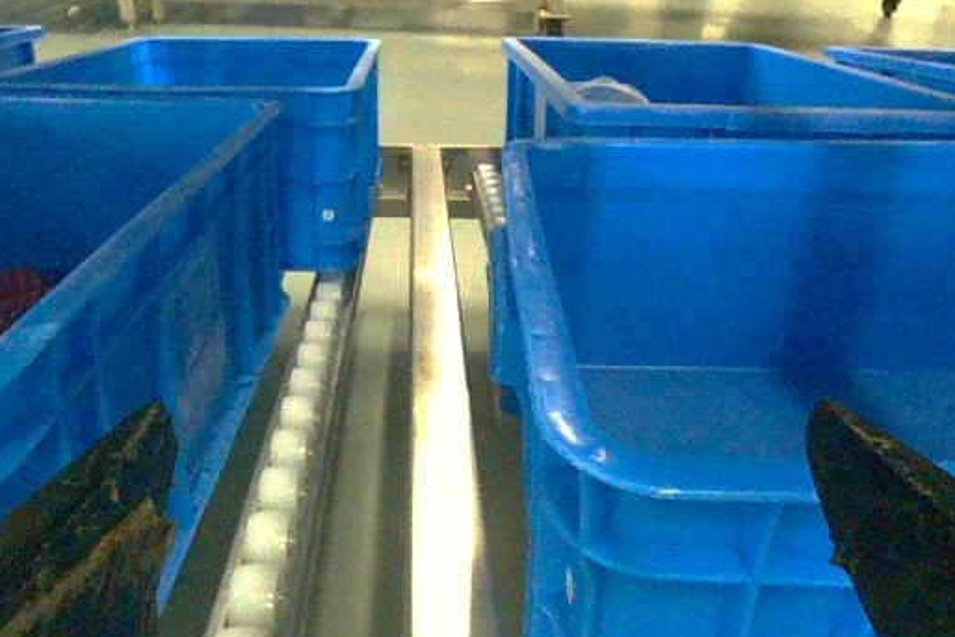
The separation between the fingertips and the steel rail measures 36.8cm.
